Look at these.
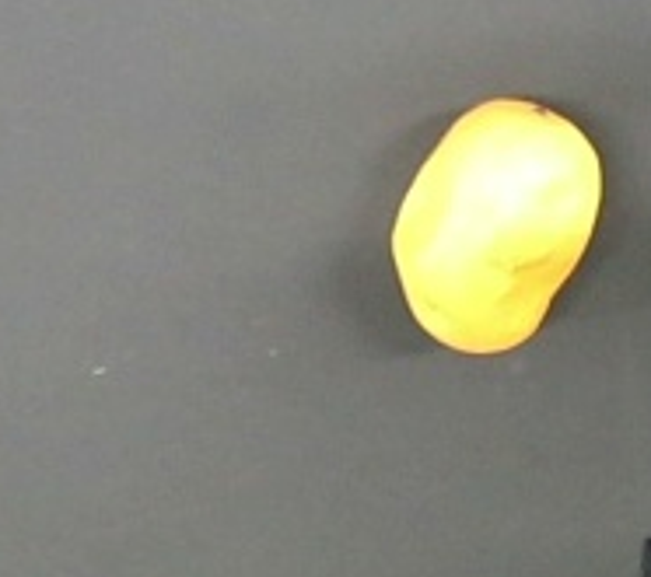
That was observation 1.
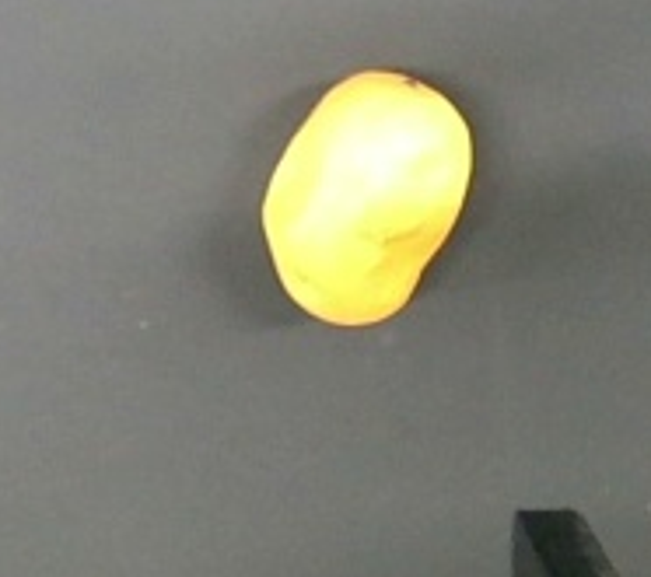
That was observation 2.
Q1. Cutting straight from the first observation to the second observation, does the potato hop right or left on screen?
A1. left

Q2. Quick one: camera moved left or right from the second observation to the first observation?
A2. left

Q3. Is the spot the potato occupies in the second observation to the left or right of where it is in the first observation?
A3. left

